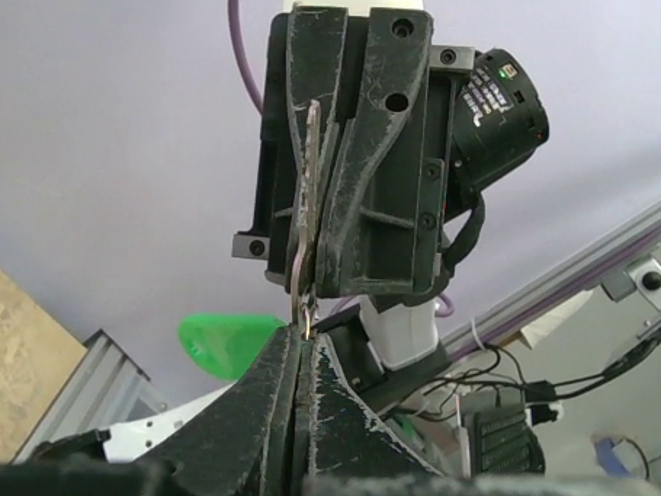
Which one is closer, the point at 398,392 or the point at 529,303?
the point at 398,392

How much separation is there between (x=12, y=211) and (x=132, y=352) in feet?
0.817

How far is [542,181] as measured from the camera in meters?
0.741

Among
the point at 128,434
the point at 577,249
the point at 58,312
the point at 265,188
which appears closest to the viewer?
the point at 265,188

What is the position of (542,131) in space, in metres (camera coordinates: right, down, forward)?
(0.108, -0.059, 0.315)

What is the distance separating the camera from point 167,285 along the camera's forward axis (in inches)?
33.20

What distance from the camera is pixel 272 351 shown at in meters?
0.126

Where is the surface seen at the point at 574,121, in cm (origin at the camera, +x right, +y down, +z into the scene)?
(28.2, -14.6, 71.4)

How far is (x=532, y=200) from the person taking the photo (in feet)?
2.461

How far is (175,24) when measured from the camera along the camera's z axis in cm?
70.7

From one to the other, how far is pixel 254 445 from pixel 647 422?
315.2 cm

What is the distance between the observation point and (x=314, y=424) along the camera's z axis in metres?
0.090

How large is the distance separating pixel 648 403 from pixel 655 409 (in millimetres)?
48

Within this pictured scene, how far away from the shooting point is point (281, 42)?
0.235 m

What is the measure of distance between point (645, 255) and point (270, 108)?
2.107ft

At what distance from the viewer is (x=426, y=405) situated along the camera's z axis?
34.58 inches

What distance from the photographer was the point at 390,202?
0.729ft

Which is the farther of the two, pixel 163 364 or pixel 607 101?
pixel 163 364

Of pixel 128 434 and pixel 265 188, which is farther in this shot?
pixel 128 434

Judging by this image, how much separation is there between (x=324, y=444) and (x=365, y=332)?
0.496 meters

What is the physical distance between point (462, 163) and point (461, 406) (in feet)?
1.650

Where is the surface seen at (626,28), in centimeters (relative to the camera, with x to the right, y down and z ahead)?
(32.5, -24.1, 67.4)

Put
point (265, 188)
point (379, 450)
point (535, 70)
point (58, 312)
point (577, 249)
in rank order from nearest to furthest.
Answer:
point (379, 450) → point (265, 188) → point (535, 70) → point (577, 249) → point (58, 312)
